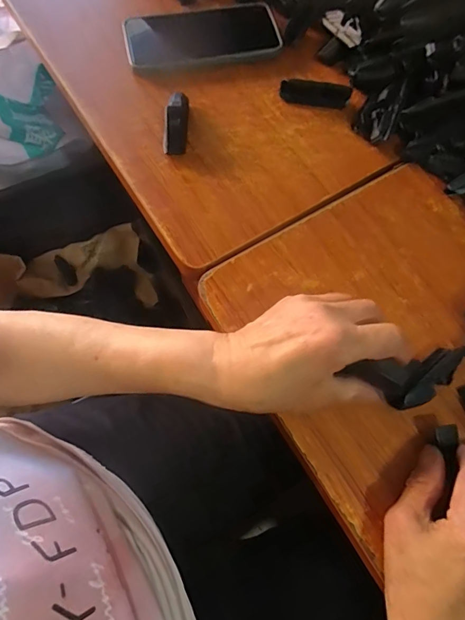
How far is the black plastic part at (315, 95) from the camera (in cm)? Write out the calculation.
Opposite edges: (279, 89), (350, 98)
Actual span ≈ 7.5 cm
Span in the image = √((350 − 279)² + (98 − 89)²) = 72 px
Focal length ≈ 410 px
Depth = focal length × actual span ÷ span in the image = 410 × 7.5 ÷ 72 = 42.7 cm
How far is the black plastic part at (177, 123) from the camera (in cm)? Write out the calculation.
Opposite edges: (177, 92), (175, 155)
Actual span ≈ 6.2 cm
Span in the image = √((177 − 175)² + (155 − 92)²) = 63 px
Depth = focal length × actual span ÷ span in the image = 410 × 6.2 ÷ 63 = 40.3 cm
